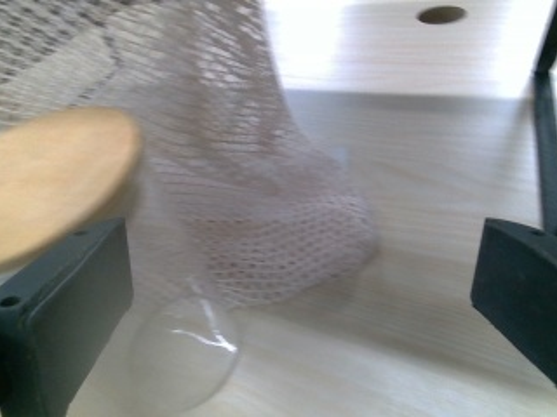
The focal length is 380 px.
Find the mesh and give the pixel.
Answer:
(274, 209)

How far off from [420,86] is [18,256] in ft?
1.085

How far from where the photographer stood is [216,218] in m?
0.249

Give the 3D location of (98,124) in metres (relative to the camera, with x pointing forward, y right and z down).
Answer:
(0.118, -0.057, -0.027)

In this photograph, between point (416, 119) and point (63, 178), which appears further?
point (416, 119)

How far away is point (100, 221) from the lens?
9.0 centimetres

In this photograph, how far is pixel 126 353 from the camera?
0.206 metres

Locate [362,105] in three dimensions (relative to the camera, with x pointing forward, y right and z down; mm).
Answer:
(328, 72, -89)

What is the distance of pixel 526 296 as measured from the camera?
0.249 ft

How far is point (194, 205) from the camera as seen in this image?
0.256 metres

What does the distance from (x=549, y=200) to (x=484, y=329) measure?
0.305 feet

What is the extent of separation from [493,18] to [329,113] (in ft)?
0.720

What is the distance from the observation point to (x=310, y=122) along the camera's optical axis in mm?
324

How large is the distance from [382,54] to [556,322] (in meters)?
0.363

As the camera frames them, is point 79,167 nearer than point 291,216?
Yes

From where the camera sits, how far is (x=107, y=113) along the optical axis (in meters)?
0.121

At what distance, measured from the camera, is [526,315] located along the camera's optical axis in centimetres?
7.6

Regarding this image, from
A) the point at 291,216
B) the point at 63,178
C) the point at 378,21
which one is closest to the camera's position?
the point at 63,178
